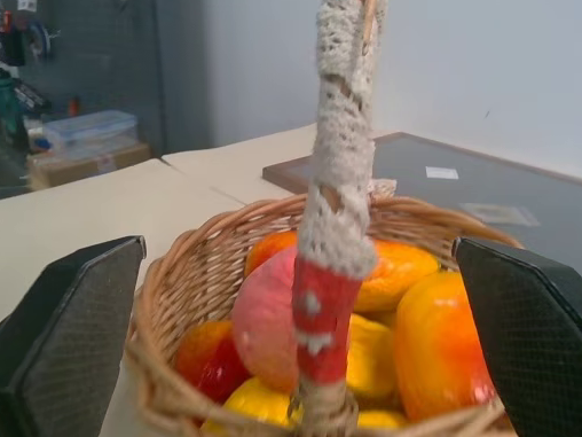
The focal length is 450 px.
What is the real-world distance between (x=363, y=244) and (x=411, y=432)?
0.196 ft

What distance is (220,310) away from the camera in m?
0.269

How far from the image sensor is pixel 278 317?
0.192 m

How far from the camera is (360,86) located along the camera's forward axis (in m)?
0.104

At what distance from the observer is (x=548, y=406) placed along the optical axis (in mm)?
70

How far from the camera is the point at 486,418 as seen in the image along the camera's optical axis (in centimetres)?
13.2

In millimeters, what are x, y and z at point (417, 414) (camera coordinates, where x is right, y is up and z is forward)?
(51, -78, 182)

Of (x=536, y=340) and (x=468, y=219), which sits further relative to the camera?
(x=468, y=219)

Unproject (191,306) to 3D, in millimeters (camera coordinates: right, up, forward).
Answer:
(-54, -48, 244)

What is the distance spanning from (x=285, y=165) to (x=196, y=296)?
38.8 centimetres

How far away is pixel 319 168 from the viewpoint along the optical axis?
0.353 ft

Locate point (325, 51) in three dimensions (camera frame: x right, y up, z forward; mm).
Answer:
(8, 39, 106)

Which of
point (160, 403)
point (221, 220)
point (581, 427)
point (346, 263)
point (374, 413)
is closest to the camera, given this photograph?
point (581, 427)

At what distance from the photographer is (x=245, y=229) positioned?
0.278 m

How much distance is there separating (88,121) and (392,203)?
99.7 cm

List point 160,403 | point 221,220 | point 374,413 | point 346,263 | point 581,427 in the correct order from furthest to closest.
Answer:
point 221,220, point 374,413, point 160,403, point 346,263, point 581,427

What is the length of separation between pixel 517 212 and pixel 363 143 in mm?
454

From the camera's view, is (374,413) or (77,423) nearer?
(77,423)

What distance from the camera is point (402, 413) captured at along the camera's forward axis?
0.200 meters

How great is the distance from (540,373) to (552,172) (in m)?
0.645

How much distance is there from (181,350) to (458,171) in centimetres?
50.6

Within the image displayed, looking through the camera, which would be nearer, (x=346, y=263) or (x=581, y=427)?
(x=581, y=427)

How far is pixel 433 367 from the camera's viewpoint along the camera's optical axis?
18.2 cm
